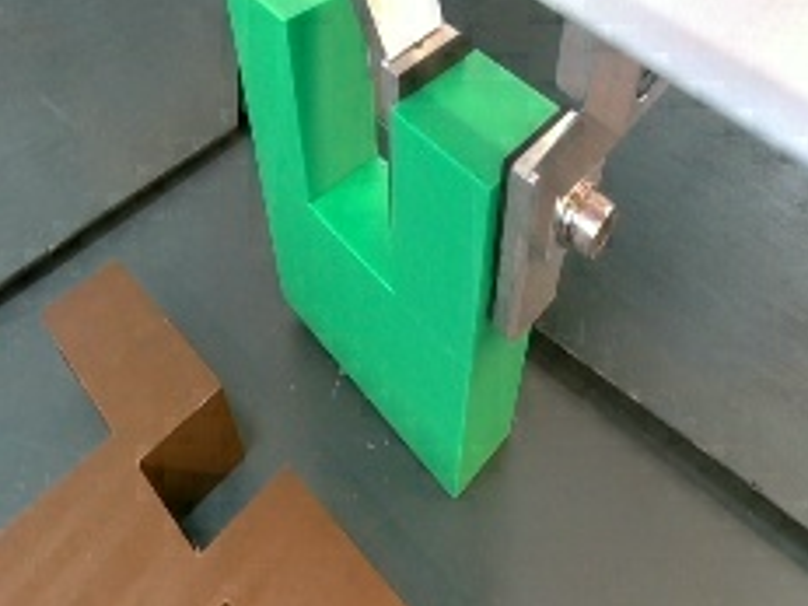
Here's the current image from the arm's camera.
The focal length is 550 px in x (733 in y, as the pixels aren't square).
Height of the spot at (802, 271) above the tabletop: 4.8 cm
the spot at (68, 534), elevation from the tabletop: 3.0 cm
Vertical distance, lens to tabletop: 16.6 cm
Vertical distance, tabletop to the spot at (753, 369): 2.9 cm
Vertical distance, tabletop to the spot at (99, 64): 4.2 cm
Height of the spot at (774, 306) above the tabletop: 4.0 cm
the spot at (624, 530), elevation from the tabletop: 0.0 cm
